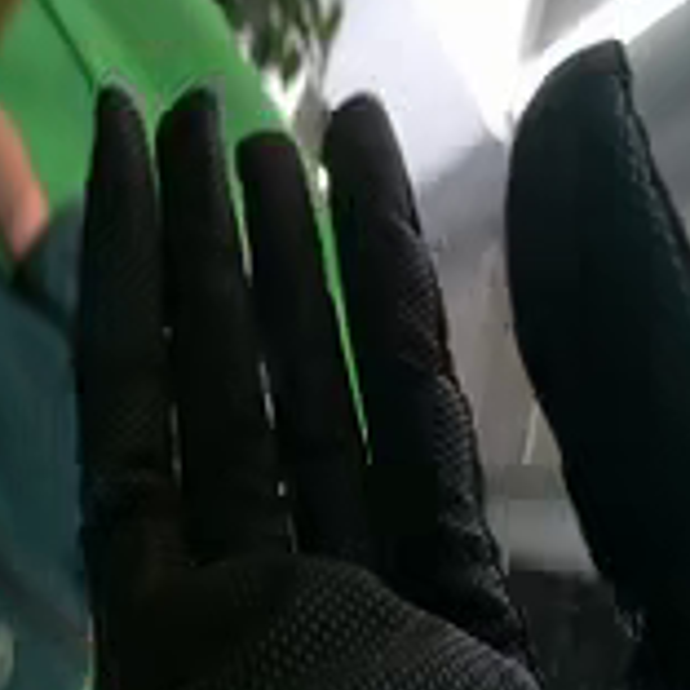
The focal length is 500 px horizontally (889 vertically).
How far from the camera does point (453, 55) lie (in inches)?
103.89

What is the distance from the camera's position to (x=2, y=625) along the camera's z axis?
2.215 ft

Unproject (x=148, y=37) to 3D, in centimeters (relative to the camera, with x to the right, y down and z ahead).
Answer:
(-47.7, -41.9, 115.9)

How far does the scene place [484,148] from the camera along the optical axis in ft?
9.61

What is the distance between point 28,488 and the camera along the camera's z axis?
2.244 feet

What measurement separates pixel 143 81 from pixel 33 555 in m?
0.72

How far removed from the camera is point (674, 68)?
292.1 cm

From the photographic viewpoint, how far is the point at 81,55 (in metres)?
1.08

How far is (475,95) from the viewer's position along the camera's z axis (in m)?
2.75

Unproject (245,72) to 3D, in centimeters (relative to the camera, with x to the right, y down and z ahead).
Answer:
(-26.4, -40.4, 128.9)

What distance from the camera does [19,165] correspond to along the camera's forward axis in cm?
70.5

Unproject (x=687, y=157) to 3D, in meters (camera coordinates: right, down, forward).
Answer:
(1.872, -0.584, 2.884)

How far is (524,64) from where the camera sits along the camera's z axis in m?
2.93

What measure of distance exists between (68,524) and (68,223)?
261 mm
